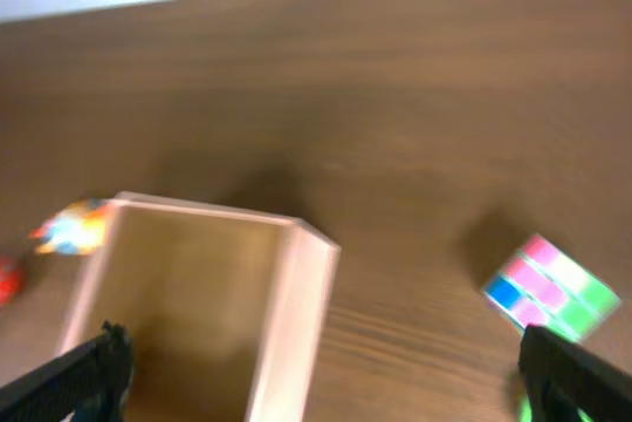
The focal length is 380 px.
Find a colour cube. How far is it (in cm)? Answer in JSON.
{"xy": [543, 291], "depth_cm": 25.0}
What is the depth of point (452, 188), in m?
0.34
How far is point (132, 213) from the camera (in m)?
0.36
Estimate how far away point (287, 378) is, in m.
0.29
